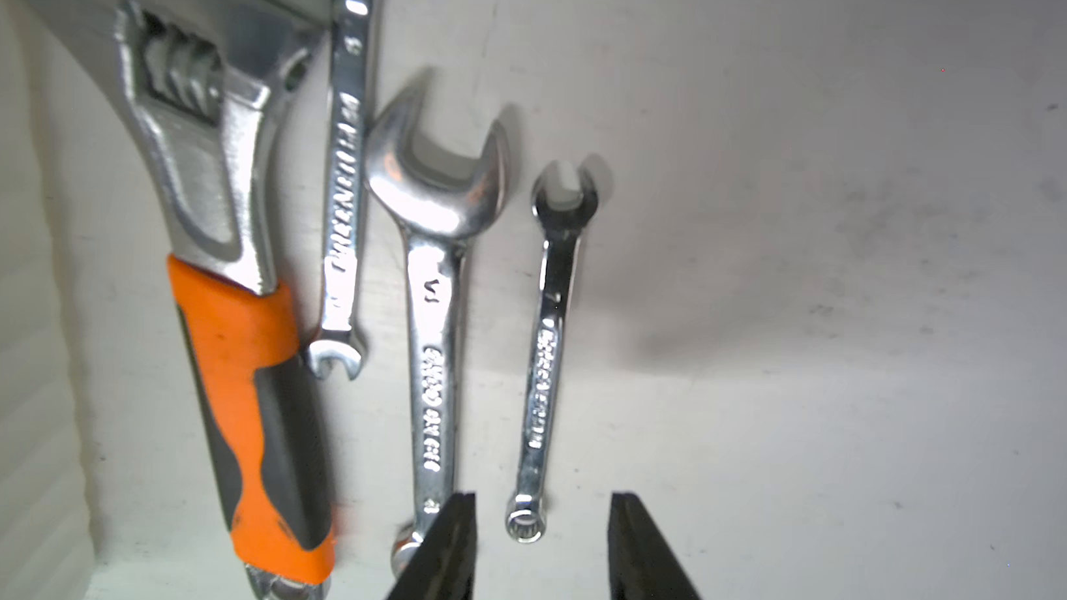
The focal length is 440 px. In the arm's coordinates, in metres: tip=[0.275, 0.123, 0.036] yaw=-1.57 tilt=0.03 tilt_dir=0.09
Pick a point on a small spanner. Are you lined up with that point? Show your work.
Small spanner: at (549, 346)
Where the gripper would land: (531, 417)
Gap right in the image: about 0.004 m
Gap up in the image: about 0.022 m
Image right, in the arm's axes = (cos(yaw), sin(yaw)) = (cos(-1.57), sin(-1.57)) = (0.001, -1.000)
Image up, in the arm's axes = (-sin(yaw), cos(yaw)) = (1.000, 0.001)
Move = gap right * image right + gap up * image up = 0.004 * (0.001, -1.000) + 0.022 * (1.000, 0.001) = (0.022, -0.004) m
Target = tip + move = (0.275, 0.123) + (0.022, -0.004) = (0.297, 0.119) m
Length of the move = sqrt(0.022^2 + (-0.004)^2) = 0.022 m
Lined up (within 0.02 m)? 0.022 >= 0.02, so no
